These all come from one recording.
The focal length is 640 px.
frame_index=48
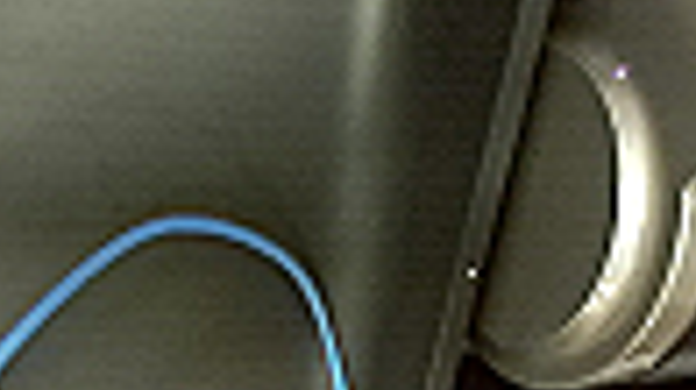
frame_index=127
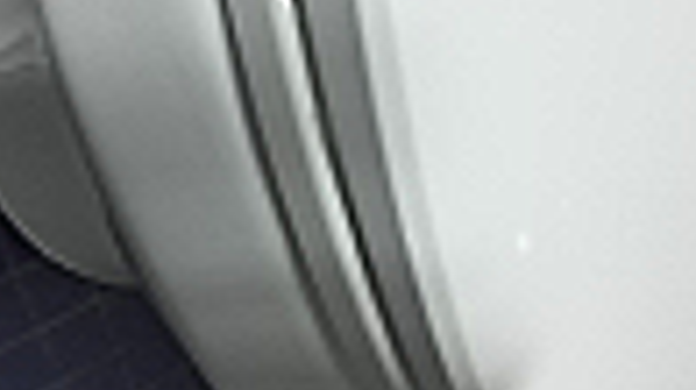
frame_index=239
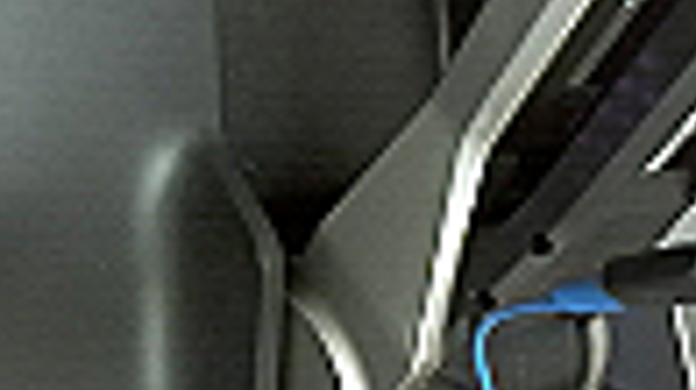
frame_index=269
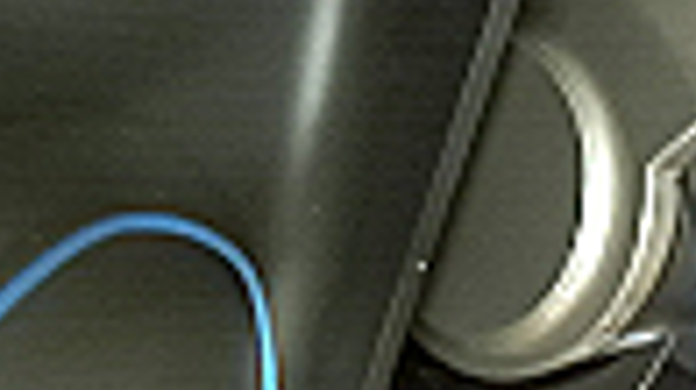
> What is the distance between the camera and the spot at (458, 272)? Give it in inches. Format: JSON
{"result_in": 8.2}
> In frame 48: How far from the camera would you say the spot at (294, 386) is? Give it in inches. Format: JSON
{"result_in": 9.0}
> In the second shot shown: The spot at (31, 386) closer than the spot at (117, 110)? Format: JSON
{"result": false}
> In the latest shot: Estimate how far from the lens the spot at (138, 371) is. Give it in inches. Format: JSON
{"result_in": 7.8}
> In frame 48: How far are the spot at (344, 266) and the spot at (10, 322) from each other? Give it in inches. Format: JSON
{"result_in": 3.9}
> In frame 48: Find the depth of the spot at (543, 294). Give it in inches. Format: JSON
{"result_in": 7.4}
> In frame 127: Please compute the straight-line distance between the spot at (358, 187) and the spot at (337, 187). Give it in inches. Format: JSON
{"result_in": 0.2}
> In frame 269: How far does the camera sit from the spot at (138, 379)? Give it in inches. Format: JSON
{"result_in": 7.8}
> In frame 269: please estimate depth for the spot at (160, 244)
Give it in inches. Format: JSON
{"result_in": 7.4}
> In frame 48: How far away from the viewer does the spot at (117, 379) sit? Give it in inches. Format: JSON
{"result_in": 7.8}
